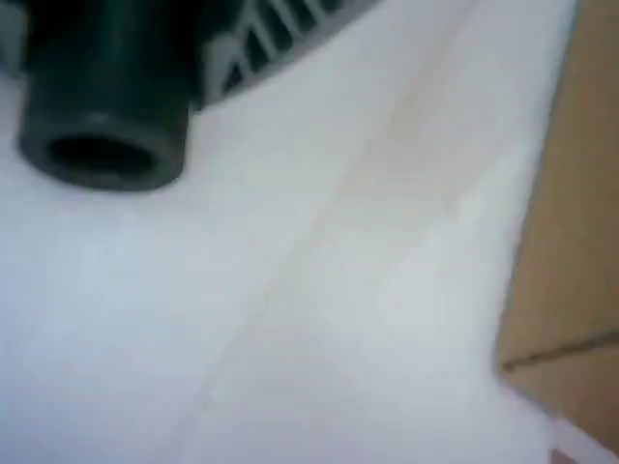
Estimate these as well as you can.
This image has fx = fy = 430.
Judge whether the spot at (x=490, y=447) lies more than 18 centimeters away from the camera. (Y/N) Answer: N.
